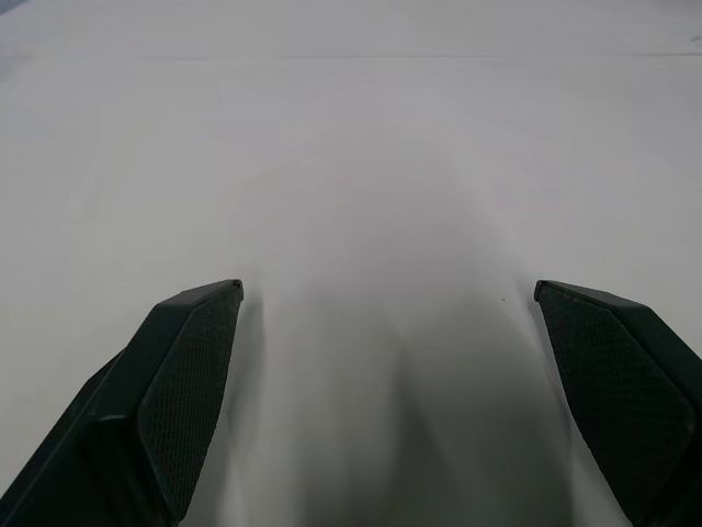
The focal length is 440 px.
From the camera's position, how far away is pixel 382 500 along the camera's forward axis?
0.085 m

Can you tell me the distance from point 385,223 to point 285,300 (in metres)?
0.043

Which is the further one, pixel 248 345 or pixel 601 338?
pixel 248 345

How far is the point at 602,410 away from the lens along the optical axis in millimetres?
74

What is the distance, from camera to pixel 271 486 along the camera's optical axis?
8.6 cm

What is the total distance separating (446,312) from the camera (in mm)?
113

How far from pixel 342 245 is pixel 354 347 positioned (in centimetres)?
3.7

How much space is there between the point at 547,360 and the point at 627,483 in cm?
3.8

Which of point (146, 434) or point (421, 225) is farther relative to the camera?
point (421, 225)

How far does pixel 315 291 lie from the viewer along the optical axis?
119mm

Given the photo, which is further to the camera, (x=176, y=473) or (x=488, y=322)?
(x=488, y=322)

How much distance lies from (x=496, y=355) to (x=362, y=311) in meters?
0.035

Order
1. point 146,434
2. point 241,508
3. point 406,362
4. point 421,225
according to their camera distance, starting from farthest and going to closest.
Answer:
point 421,225 > point 406,362 > point 241,508 > point 146,434

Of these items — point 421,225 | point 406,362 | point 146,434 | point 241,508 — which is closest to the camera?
point 146,434

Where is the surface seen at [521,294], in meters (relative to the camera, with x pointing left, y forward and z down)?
(-0.046, 0.116, 0.008)

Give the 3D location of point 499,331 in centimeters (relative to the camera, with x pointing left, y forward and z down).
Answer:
(-3.8, 10.9, 1.7)

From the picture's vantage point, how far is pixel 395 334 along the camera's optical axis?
0.357 feet

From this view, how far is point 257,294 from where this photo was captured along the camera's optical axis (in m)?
0.119

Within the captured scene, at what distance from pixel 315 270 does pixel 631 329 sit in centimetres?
7.9

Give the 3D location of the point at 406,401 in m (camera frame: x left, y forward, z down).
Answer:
(-0.013, 0.098, 0.031)

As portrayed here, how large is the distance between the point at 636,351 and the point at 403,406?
48mm

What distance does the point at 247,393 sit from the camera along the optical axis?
0.324 ft

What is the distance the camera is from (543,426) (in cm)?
9.3
